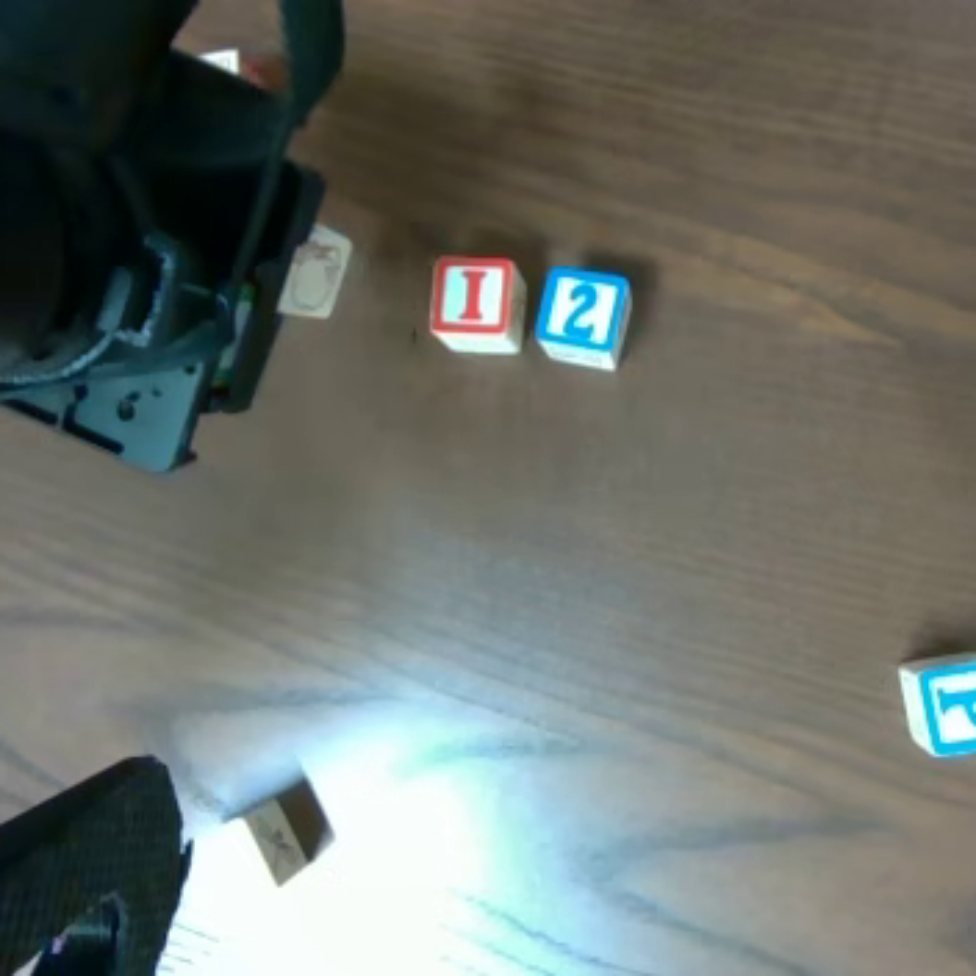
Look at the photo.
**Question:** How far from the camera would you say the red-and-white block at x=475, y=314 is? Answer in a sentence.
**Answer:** The distance from the camera to the red-and-white block at x=475, y=314 is 34.0 centimetres.

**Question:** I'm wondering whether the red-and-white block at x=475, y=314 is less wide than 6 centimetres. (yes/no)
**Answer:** yes

